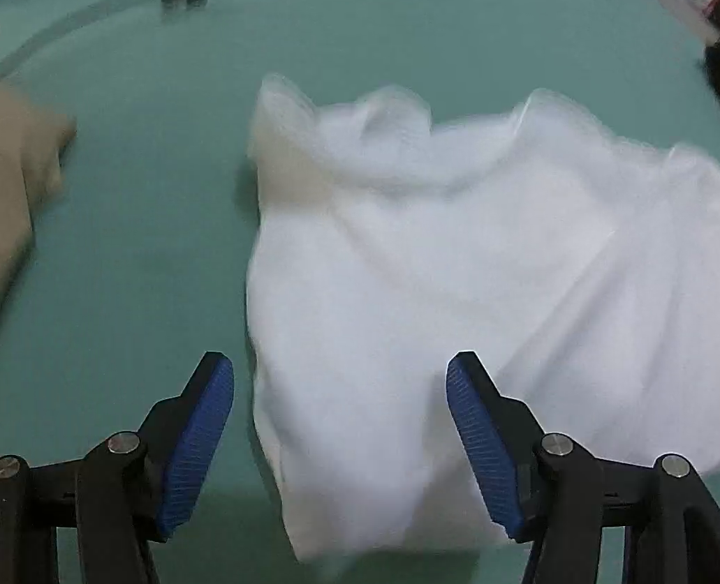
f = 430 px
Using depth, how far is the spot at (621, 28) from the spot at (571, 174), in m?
0.507 meters
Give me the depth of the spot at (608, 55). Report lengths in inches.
15.1 inches
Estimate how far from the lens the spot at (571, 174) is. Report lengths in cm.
21.5 centimeters
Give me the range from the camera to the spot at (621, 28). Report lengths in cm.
47.6 centimeters
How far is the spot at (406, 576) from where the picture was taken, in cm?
12.3 centimeters
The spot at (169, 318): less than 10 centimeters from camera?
No
